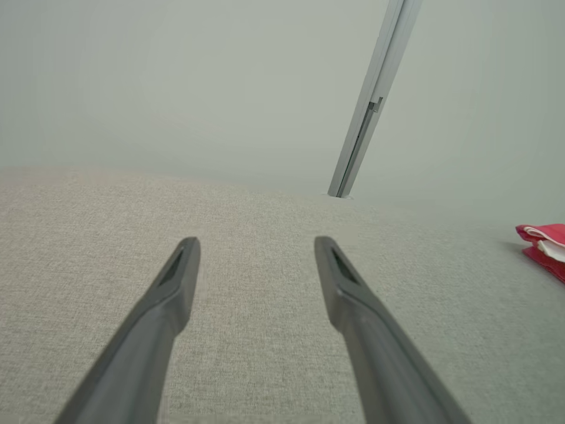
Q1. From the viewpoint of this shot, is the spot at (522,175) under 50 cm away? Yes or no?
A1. No

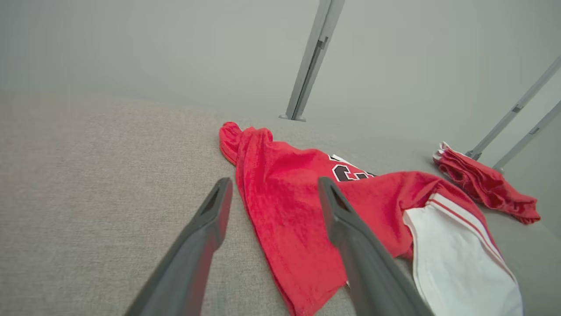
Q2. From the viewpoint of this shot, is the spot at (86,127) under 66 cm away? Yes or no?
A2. Yes

